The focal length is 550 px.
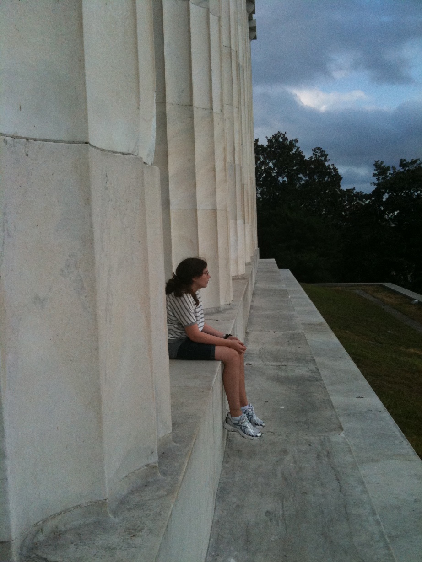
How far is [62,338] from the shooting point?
264cm

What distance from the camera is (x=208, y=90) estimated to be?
8.40 meters

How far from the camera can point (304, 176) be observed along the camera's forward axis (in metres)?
75.6

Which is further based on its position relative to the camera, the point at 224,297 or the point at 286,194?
the point at 286,194

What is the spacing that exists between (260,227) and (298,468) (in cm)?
6009

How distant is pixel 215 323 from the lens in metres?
8.08

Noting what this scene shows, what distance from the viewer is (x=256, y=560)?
415 centimetres

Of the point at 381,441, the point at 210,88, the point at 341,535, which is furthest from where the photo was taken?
the point at 210,88

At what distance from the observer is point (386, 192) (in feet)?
201

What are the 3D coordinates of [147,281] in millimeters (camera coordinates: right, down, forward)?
(-374, 0, 3240)

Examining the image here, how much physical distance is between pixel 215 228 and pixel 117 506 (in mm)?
6320

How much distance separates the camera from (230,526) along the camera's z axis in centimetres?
461

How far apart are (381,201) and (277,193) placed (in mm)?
15145

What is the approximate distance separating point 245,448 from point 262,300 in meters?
10.4

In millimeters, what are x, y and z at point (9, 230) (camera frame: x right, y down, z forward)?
(-875, -220, 2400)

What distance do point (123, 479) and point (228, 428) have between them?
3119mm

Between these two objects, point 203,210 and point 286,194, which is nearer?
point 203,210

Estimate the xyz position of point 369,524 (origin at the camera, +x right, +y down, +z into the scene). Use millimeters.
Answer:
(1321, 2038, 4621)

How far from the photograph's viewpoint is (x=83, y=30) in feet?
8.59

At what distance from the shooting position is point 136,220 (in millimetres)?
3133

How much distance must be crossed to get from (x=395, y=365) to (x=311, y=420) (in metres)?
8.79

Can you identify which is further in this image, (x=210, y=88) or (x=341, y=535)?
(x=210, y=88)

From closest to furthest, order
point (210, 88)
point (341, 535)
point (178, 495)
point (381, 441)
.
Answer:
point (178, 495) → point (341, 535) → point (381, 441) → point (210, 88)
